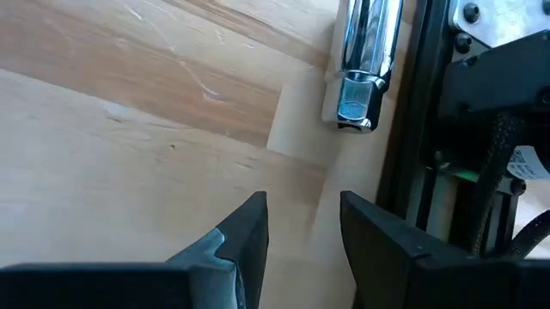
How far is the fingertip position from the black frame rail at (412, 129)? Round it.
6 cm

